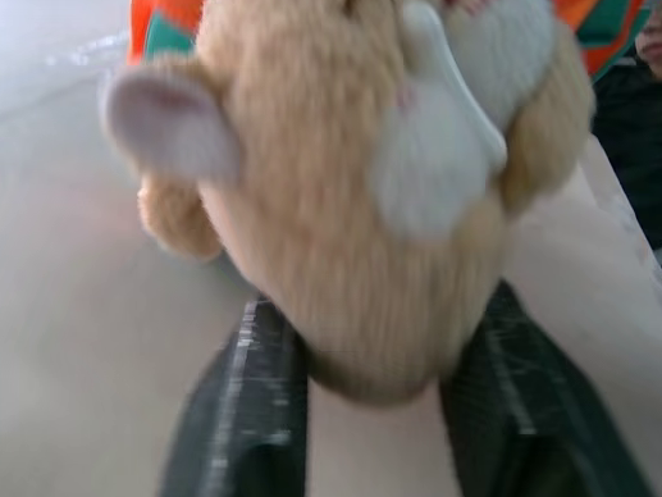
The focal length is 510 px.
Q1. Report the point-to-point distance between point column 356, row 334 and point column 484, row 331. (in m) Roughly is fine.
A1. 0.02

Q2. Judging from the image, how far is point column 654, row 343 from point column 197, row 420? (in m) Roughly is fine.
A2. 0.31

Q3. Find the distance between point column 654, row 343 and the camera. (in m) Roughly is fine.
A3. 0.30

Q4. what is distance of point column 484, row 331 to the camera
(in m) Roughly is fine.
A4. 0.07

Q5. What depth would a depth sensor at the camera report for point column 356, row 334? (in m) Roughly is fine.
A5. 0.07

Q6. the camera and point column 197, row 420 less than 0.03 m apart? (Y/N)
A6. N

